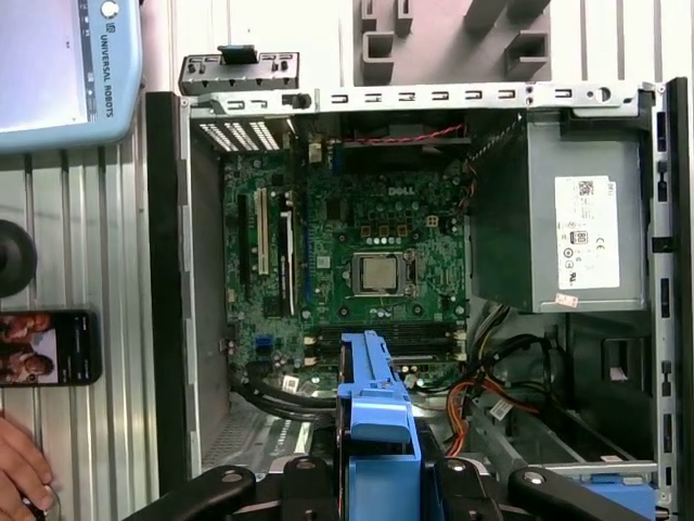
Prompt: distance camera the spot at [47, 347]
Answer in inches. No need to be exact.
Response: about 17 in

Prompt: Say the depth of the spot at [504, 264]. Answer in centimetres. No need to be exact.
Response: about 35 cm

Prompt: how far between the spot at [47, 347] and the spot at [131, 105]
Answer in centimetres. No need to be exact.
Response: about 26 cm

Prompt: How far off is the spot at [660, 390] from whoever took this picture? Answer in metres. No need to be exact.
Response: about 0.29 m

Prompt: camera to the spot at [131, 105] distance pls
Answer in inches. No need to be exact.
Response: about 16 in

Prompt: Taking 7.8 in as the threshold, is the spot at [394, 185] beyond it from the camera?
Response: yes

